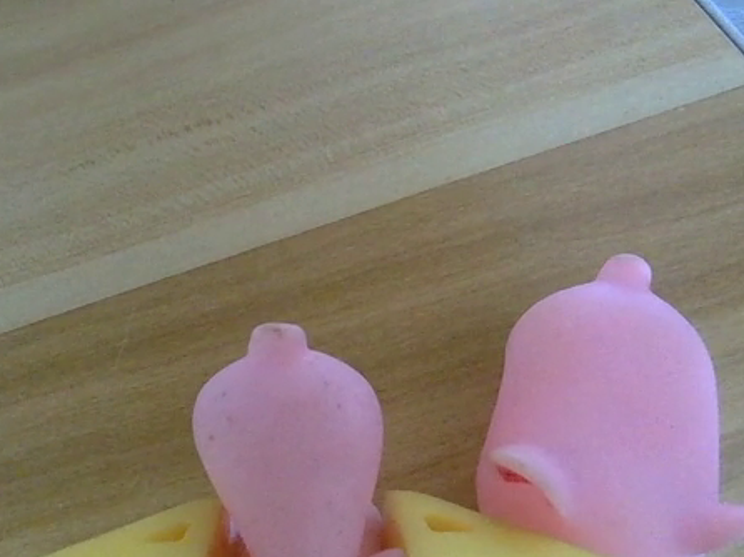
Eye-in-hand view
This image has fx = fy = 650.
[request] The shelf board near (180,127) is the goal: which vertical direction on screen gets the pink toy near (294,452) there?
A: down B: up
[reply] B
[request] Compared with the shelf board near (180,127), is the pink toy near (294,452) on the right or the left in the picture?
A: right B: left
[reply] A
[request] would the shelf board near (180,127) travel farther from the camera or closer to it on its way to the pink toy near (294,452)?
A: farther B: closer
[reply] B
